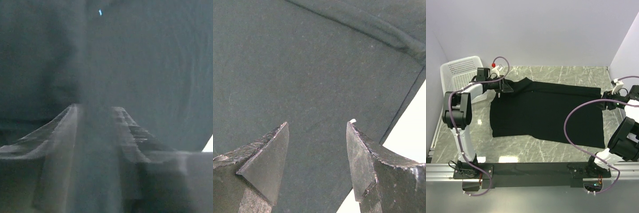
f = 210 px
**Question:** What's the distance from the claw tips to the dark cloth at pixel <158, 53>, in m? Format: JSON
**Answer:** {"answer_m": 0.227}

